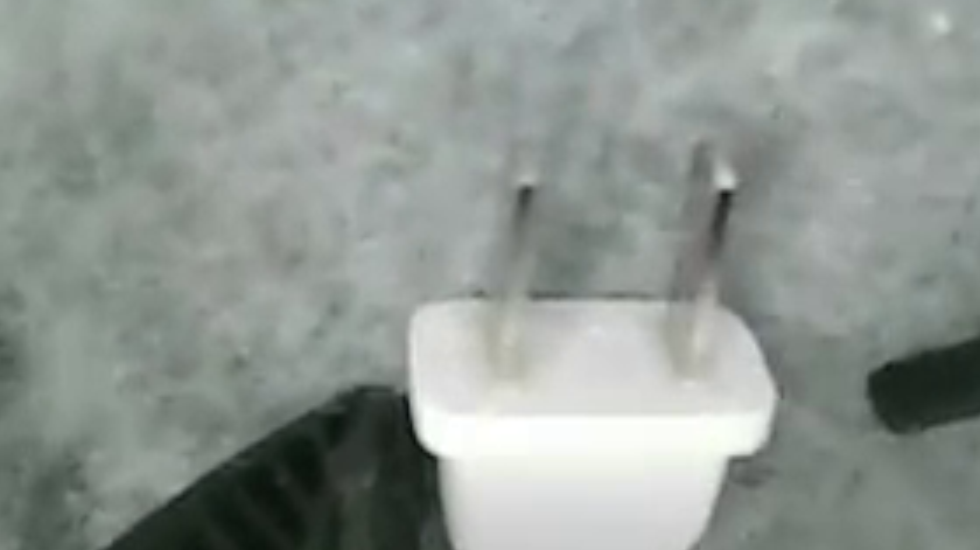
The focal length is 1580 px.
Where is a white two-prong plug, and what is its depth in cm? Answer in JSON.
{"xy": [582, 422], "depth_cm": 10.8}
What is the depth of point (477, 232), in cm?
11.3
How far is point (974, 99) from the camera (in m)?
0.111
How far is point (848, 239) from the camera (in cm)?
11.5
